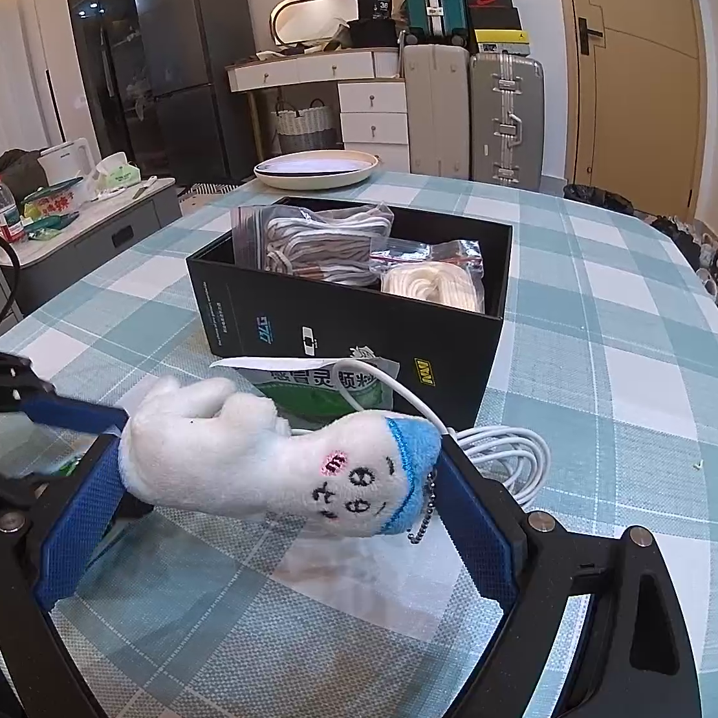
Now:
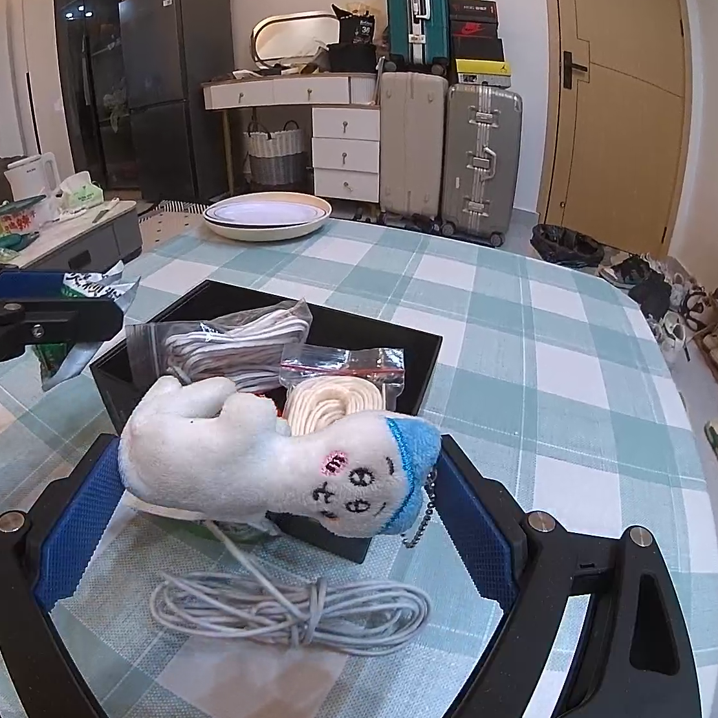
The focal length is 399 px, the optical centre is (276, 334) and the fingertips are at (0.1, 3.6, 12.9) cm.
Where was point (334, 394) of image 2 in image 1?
[425, 274]
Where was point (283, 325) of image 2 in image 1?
[368, 220]
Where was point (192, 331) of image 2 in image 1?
[291, 216]
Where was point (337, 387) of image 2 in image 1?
[427, 268]
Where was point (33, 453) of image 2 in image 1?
[110, 373]
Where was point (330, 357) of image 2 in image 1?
[413, 250]
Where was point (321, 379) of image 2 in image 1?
[410, 264]
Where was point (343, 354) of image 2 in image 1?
[424, 248]
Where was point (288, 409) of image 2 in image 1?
[387, 287]
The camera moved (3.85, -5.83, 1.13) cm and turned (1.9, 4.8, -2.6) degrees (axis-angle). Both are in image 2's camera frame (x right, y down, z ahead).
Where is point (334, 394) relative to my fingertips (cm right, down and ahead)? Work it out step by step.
Same point in image 1: (425, 274)
Lens distortion: small
Without the rotation = (425, 274) rotated by (-1.9, -4.8, 2.6) degrees = (390, 295)
Disparity in y = 295 − 394 = -99 px
Pixels from centre = 295 − 334 = -39 px
Depth = (focal length × move down − pixels from centre × move ahead) ÷ disparity = (399 × (-5.83) − (-39) × 1.13) ÷ (-99) = (-2326.17 − (-44.07)) ÷ (-99) = -2282.1 ÷ (-99) = 23.1 cm
Right of the camera = (x − centre x) × depth ÷ focal length = (334 − 276) × 23.1 ÷ 399 = 3.4 cm
Down from the camera = (y − centre y) × depth ÷ focal length = (394 − 334) × 23.1 ÷ 399 = 3.5 cm
Offset = (right, down, depth) − fingertips = (3.4, 3.5, 23.1) − (0.1, 3.6, 12.9) = (3.3, -0.1, 10.2) cm
Between the fingers? no
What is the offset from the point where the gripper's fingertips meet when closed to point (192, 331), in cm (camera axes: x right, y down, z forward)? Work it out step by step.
Same point in image 1: (291, 216)
Lens distortion: small
Without the rotation = (291, 216) rotated by (-1.9, -4.8, 2.6) degrees = (263, 230)
Disparity in y = 230 − 331 = -101 px
Pixels from centre = 230 − 334 = -104 px
Depth = (focal length × move down − pixels from centre × move ahead) ÷ disparity = (399 × (-5.83) − (-104) × 1.13) ÷ (-101) = (-2326.17 − (-117.52)) ÷ (-101) = -2208.65 ÷ (-101) = 21.9 cm
Right of the camera = (x − centre x) × depth ÷ focal length = (192 − 276) × 21.9 ÷ 399 = -4.6 cm
Down from the camera = (y − centre y) × depth ÷ focal length = (331 − 334) × 21.9 ÷ 399 = -0.2 cm
Offset = (right, down, depth) − fingertips = (-4.6, -0.2, 21.9) − (0.1, 3.6, 12.9) = (-4.7, -3.8, 9.0) cm
Between the fingers? no
